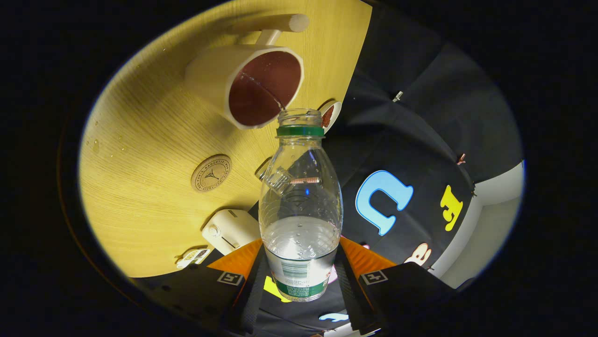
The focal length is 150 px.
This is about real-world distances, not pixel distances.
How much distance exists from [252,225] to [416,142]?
3.292 feet

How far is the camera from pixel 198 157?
198 mm

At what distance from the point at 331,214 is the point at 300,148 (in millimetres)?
53

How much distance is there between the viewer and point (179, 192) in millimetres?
196

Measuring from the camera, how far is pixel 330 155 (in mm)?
728

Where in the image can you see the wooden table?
(140, 154)

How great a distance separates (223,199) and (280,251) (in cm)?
31.0

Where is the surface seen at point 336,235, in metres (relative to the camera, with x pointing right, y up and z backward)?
(0.023, -0.050, -0.100)

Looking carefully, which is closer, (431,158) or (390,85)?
(390,85)

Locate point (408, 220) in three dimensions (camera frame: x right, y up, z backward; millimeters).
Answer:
(564, -281, -648)

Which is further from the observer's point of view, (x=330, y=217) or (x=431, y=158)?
(x=431, y=158)

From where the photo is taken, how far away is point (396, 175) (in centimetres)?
70.0

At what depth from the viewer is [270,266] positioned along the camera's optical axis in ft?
0.362

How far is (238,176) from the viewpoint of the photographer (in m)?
0.349

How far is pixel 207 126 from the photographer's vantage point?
17.9 centimetres

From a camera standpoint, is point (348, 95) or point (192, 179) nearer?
point (192, 179)

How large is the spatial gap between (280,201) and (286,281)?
0.279 ft

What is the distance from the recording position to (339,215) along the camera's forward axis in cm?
10.2
